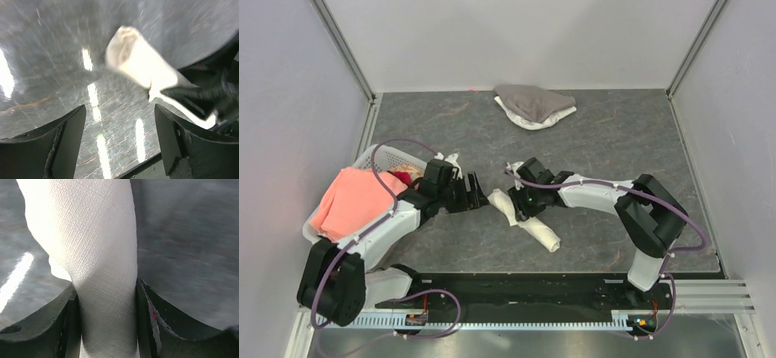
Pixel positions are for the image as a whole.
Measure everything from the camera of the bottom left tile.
Q1. How much distance separates the camera from the napkin at pixel 83,206, in millimetres?
A1. 104

Q2. Does the napkin at pixel 83,206 sit on the left-hand side of the gripper in this picture? (yes/no)
A2. Yes.

